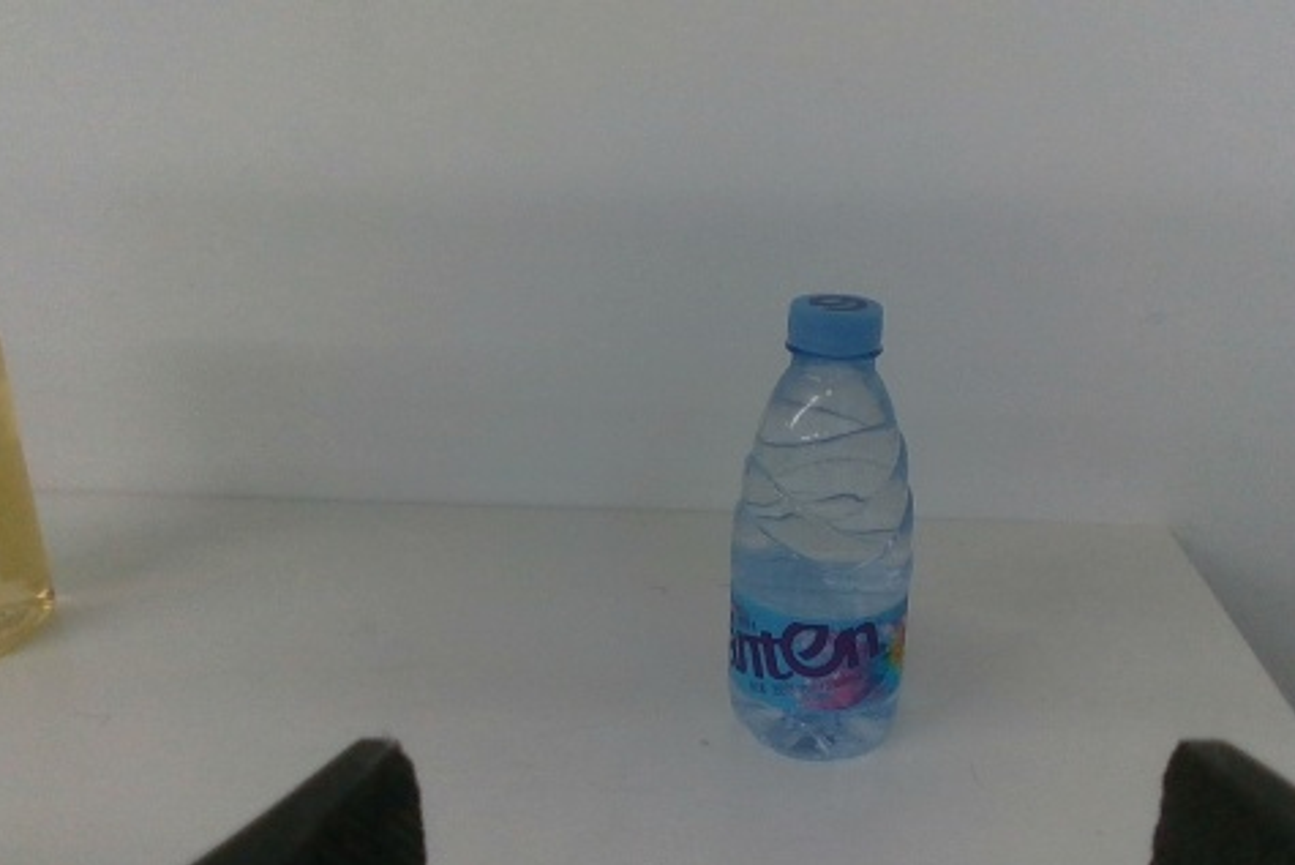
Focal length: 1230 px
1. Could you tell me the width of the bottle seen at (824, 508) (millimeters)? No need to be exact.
63 millimeters
